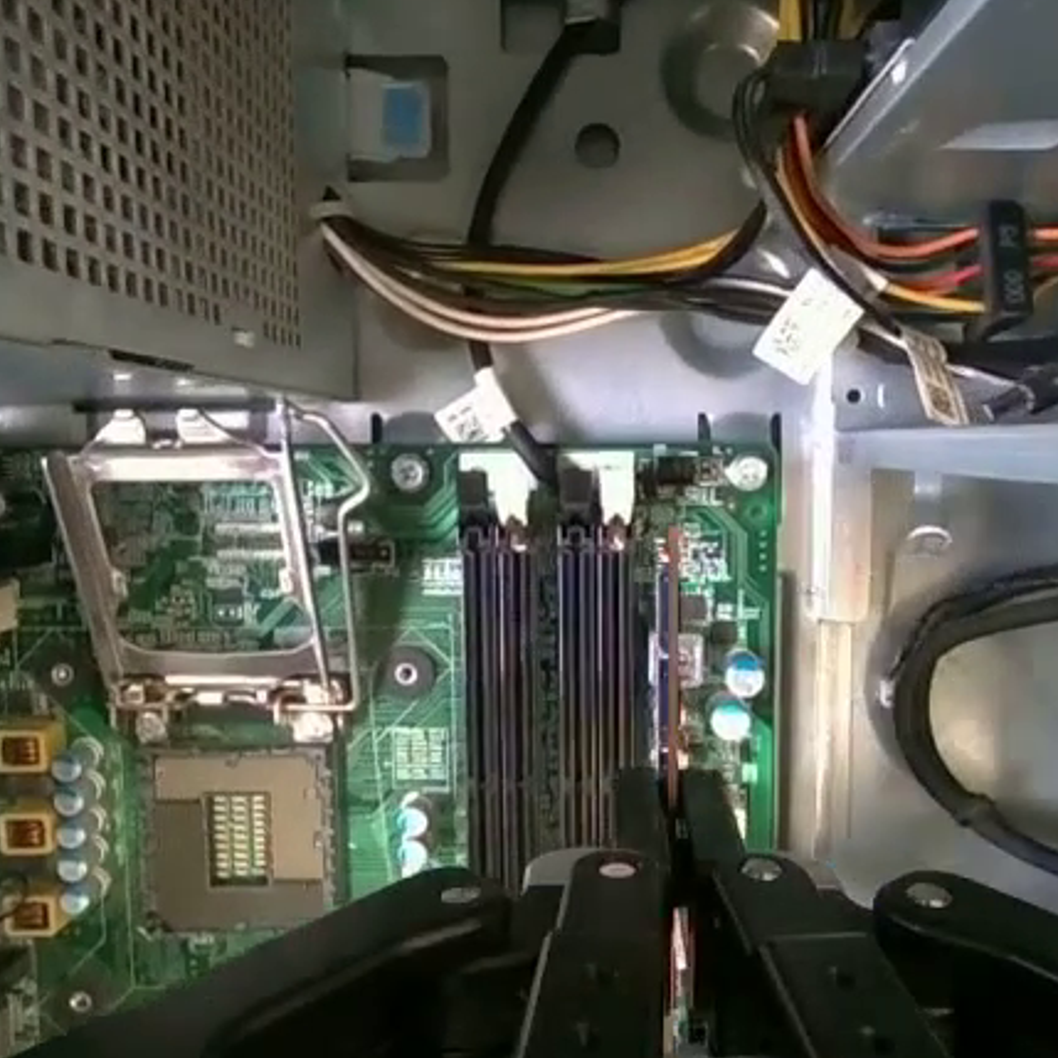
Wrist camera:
the grey power supply at column 60, row 131 z-depth	3.8 in
the open processor socket at column 242, row 832_width	1.6 in
distance from the grey power supply at column 60, row 131 to the open processor socket at column 242, row 832	6.3 in
